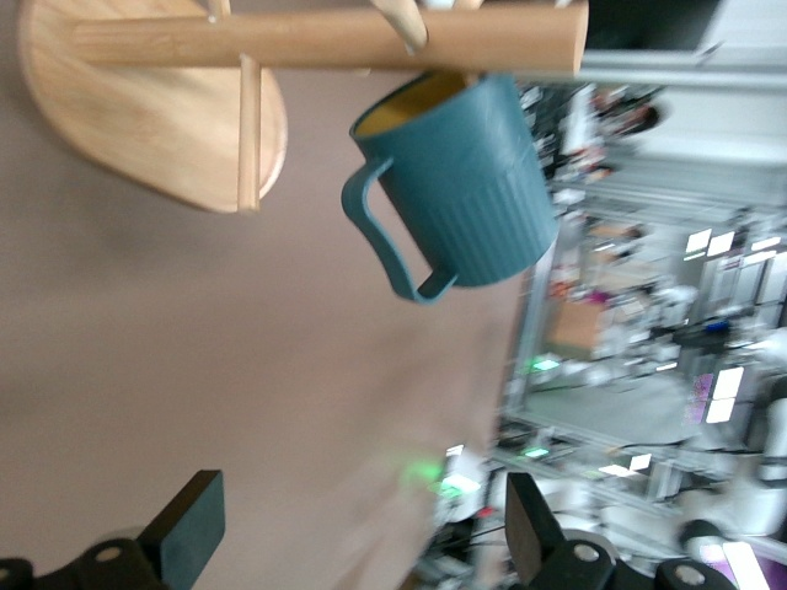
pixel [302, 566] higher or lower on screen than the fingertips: Lower.
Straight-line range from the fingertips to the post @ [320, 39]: 18.3 cm.
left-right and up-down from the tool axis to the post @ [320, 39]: Left: 2.3 cm, up: 17.2 cm.
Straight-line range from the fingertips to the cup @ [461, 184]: 12.9 cm.
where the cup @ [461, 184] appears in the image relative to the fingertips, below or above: Above.
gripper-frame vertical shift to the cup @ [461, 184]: Up: 10.9 cm.
